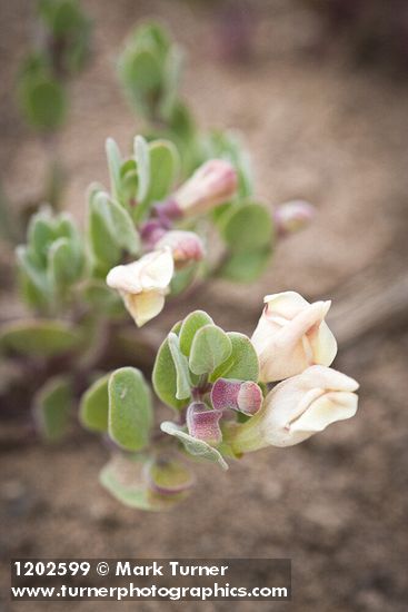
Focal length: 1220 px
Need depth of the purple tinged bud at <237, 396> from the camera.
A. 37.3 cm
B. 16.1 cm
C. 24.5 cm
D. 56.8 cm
B. 16.1 cm
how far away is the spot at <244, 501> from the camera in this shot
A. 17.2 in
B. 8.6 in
B. 8.6 in
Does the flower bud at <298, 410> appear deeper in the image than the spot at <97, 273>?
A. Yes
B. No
B. No
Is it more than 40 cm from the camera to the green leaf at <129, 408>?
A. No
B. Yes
A. No
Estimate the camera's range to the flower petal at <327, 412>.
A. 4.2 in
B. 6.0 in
B. 6.0 in
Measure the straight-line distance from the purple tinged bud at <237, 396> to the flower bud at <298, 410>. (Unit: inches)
0.4 in.
